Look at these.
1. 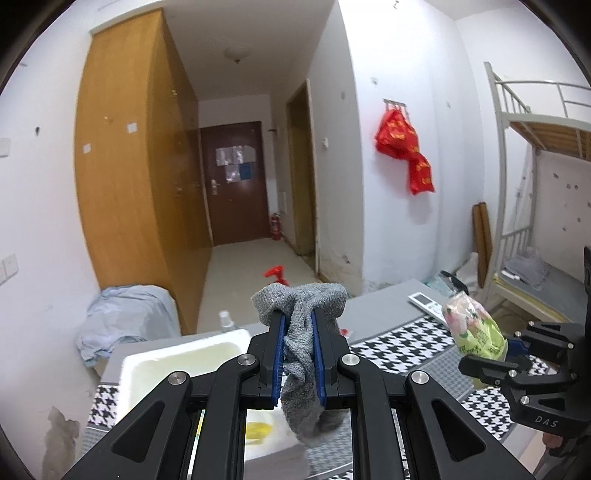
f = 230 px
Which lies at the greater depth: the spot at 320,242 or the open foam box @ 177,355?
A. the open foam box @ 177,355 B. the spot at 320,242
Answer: B
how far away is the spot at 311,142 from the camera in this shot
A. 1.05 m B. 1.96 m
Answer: B
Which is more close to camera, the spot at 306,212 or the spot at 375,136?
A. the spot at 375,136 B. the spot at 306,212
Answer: A
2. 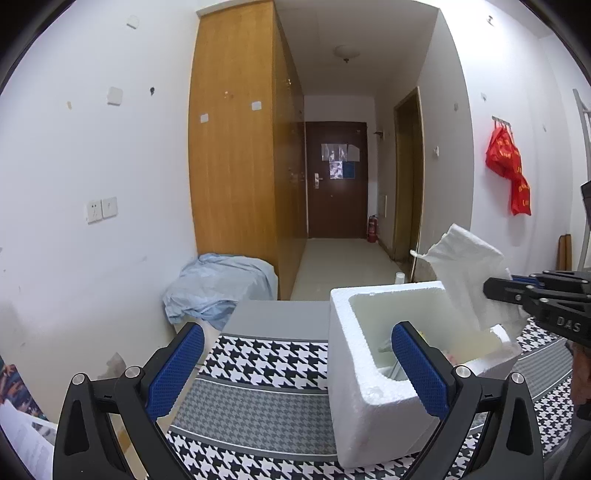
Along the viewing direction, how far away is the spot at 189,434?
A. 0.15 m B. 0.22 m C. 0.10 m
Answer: B
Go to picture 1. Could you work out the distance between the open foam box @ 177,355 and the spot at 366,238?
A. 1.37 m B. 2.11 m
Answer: A
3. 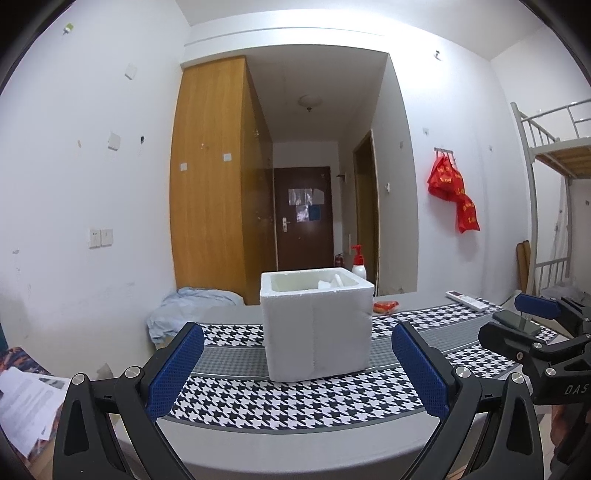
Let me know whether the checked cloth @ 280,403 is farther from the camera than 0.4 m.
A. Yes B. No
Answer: B
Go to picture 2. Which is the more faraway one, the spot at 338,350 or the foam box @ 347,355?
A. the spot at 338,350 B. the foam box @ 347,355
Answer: A
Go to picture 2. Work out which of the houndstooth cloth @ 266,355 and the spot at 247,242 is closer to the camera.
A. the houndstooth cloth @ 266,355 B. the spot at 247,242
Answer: A
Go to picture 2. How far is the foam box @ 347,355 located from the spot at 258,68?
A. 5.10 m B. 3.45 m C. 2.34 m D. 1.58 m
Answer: D
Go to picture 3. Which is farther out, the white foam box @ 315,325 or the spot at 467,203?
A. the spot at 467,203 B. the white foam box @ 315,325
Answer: A
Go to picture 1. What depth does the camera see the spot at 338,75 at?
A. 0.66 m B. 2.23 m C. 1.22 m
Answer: C
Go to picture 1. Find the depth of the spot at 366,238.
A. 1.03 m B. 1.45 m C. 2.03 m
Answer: B
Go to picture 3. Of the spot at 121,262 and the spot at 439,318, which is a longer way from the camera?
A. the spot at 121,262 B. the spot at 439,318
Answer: A
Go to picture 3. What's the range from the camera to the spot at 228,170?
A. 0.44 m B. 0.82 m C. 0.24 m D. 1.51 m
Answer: D
